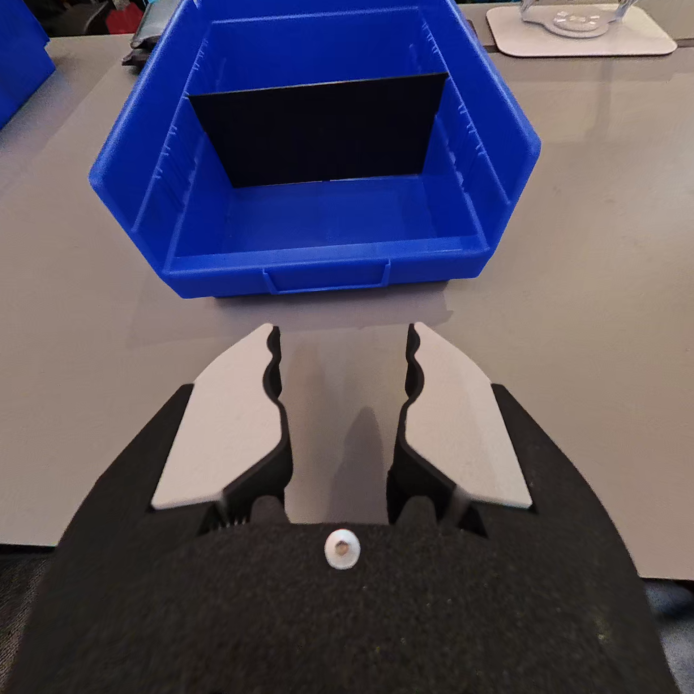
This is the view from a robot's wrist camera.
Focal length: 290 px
please estimate depth for point (213, 422)
Tell me briefly. I'd say 7.7 cm.
What distance is there between point (514, 218) and point (434, 345)? Tell me briefly. I'd say 22.0 cm.
So how much further back is point (308, 337) than point (434, 345), then? Tell me briefly. Approximately 10.3 cm.
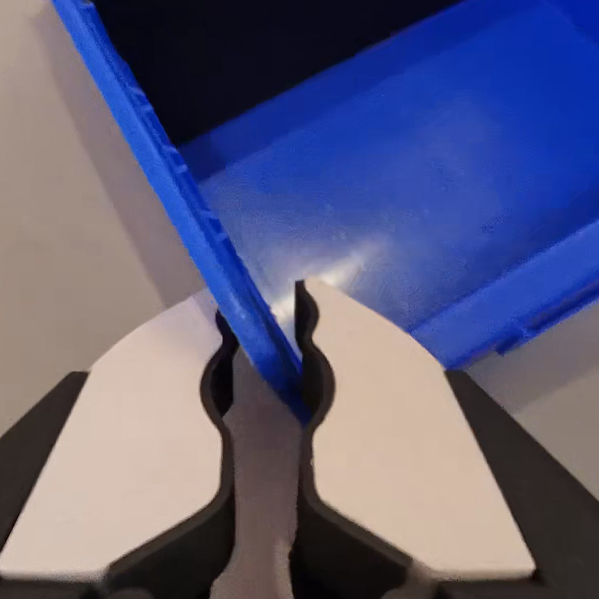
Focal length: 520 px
please estimate depth for point (568, 171)
Tell me briefly. I'd say 21.7 cm.
What distance is there between point (88, 308) and point (186, 406)? Tell me briefly. I'd say 13.6 cm.
So how much further back is point (88, 308) than point (385, 408), then? Tell me briefly. Approximately 11.6 cm.
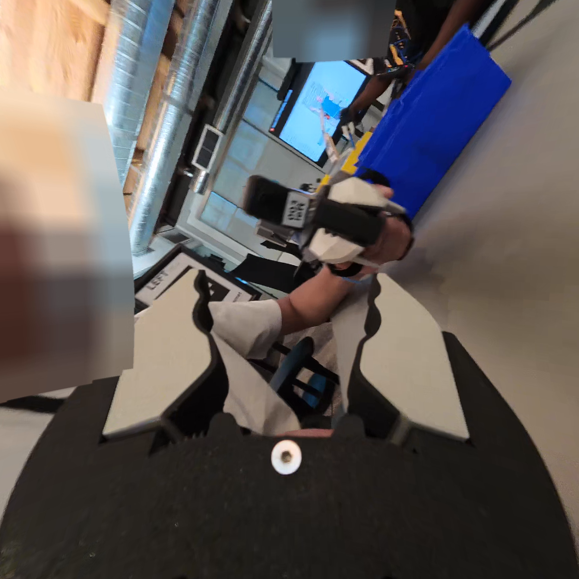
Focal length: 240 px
please estimate depth for point (302, 82)
Tell me briefly. I'd say 327.6 cm.
What distance is there between point (238, 115) and point (302, 82)? Tell me briefly. I'd say 176.7 cm.
So how much further back is point (302, 320) than point (132, 388), then? Tell me briefly. Approximately 45.5 cm.
